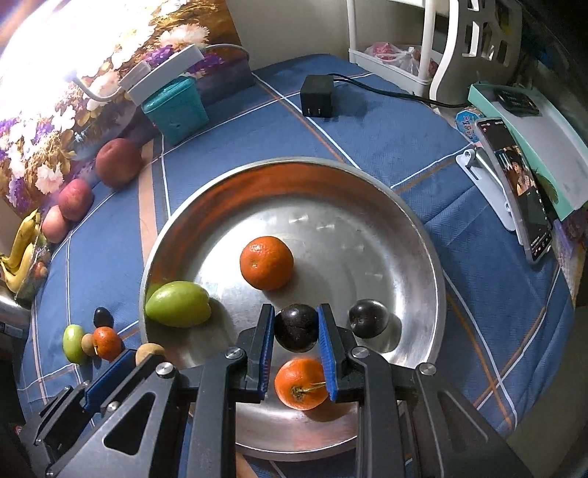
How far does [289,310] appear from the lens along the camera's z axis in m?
0.114

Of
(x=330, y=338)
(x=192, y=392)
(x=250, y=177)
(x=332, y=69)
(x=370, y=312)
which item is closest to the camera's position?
(x=192, y=392)

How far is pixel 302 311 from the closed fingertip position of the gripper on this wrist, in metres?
0.018

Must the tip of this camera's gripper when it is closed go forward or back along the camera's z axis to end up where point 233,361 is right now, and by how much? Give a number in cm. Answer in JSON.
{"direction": "back", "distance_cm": 5.5}

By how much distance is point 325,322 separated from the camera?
10.2 centimetres

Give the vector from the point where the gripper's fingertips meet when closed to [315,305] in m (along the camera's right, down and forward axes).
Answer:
(0.016, 0.004, 0.039)

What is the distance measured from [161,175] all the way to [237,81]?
0.699 ft

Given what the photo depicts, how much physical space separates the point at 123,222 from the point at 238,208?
0.177 meters

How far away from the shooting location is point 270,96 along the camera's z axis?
0.949ft

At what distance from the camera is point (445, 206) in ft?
0.599

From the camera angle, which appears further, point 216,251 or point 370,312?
point 216,251

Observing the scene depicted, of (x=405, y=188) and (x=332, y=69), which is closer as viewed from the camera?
(x=405, y=188)

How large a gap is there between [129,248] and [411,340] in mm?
297

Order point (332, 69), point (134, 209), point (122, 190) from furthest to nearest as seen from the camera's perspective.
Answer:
point (332, 69) > point (122, 190) > point (134, 209)

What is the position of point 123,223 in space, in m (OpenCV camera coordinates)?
(-0.222, -0.039, 0.234)

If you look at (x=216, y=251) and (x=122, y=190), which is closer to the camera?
(x=216, y=251)

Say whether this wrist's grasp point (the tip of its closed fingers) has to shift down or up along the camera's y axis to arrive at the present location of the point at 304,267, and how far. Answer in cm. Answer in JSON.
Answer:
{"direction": "up", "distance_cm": 2.5}

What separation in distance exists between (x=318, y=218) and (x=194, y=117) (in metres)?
0.243

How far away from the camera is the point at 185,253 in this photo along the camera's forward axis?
0.187 m

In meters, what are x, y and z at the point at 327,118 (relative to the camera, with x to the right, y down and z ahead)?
(0.044, -0.170, 0.248)

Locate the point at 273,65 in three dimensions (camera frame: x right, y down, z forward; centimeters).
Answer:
(-4.1, -39.2, 35.0)

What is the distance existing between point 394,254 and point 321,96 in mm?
201

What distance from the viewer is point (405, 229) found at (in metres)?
0.152

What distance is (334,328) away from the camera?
9.6 cm

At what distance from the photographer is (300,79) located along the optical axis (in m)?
0.304

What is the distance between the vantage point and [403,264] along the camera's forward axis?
0.157 metres

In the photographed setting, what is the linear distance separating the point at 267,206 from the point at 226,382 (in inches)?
6.43
